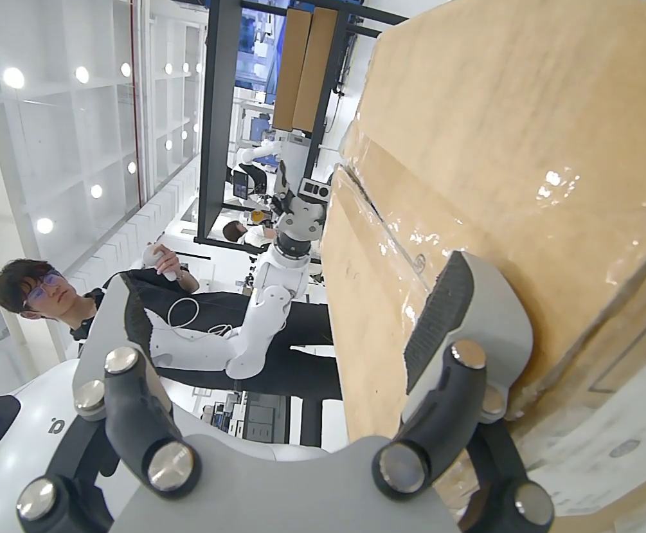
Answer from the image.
Input: Estimate the true distance between the point at (285, 232) and the point at (308, 217). A rough figure will do.
Output: Just about 5 centimetres.
Input: Estimate the true distance between the point at (15, 249) and the point at (617, 505). A rough figure will do.
Output: Just about 454 centimetres.
Input: Estimate the true distance between the point at (603, 428) and the point at (146, 394). A rough figure will do.
Output: Just about 13 centimetres.
Input: Tell me the distance from the viewpoint to the point at (213, 67). A rough figure will do.
Output: The camera is 77 centimetres from the point at (213, 67).
